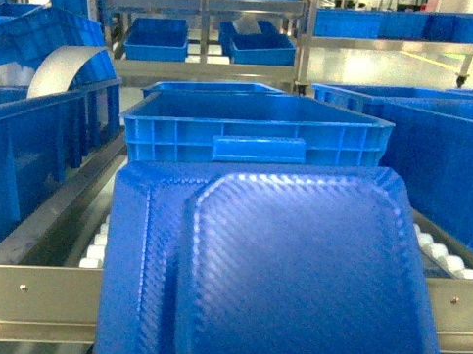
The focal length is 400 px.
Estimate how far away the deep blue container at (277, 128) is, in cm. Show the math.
Actual size ≈ 30.1 cm
Opposite edges: (125, 125), (389, 131)
Size in pixels = √((389 - 125)² + (131 - 125)²) = 264 px
Depth = focal length · actual size / size in pixels = 400 · 30.1 / 264 = 45.6 cm
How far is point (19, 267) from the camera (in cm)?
41.0
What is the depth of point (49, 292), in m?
0.423
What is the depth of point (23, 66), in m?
0.825
